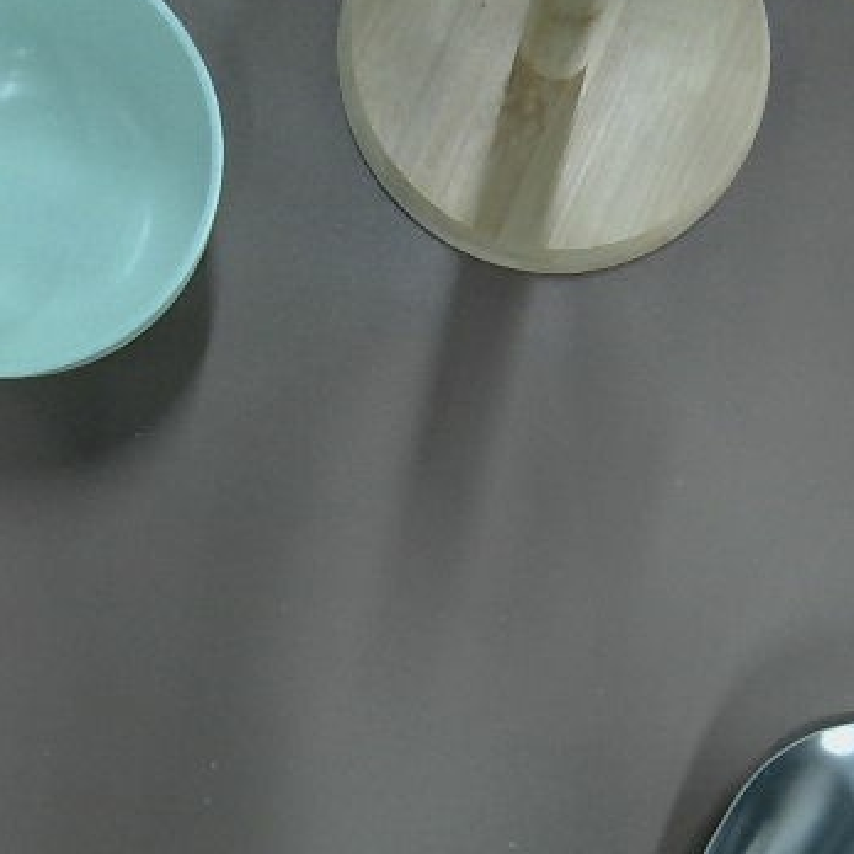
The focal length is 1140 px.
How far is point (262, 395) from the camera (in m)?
0.39
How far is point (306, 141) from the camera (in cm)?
39.4
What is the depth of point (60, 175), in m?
0.38
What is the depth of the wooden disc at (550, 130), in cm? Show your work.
Actual size ~ 13.7 cm
Edge pixels: (355, 130), (754, 130)
Size in the image = 754 - 355 = 399 px
Depth = focal length * actual size / size in the image = 1140 * 13.7 / 399 = 39.1 cm
